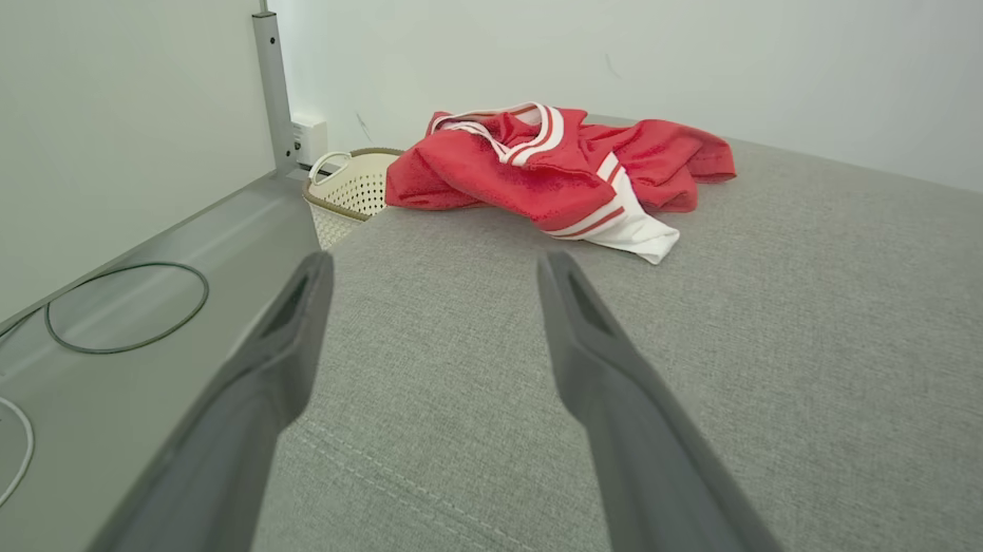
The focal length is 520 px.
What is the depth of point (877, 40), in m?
0.535
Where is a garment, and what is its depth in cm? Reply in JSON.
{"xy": [565, 167], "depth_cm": 30.1}
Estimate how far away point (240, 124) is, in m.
0.907
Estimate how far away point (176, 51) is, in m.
0.769
